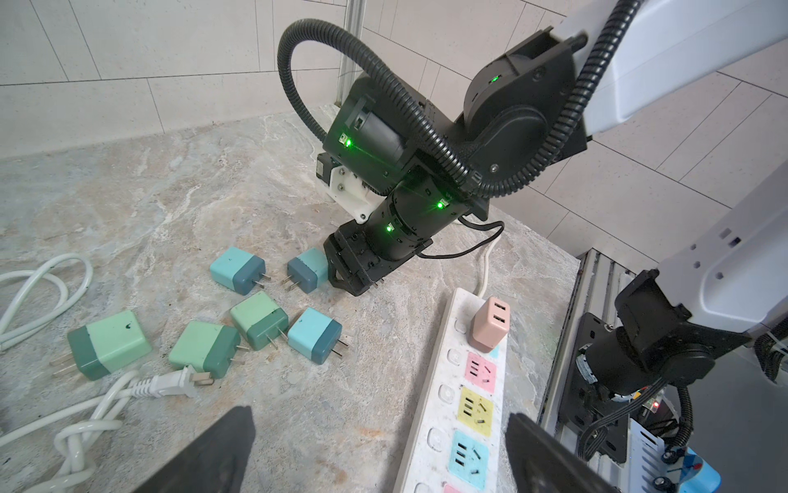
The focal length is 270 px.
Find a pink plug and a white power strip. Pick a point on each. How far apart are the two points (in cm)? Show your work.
Pink plug: at (491, 325), depth: about 29.3 cm
White power strip: at (465, 406), depth: about 27.4 cm
Offset in the image plane: about 7.8 cm
Depth offset = 29.3 - 27.4 = 1.9 cm
Straight-line distance = sqrt(offset in the image plane^2 + depth offset^2) = sqrt(7.8^2 + 1.9^2) = 8.0 cm
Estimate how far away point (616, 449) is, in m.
0.304
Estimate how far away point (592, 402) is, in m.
0.331
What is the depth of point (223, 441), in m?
0.072
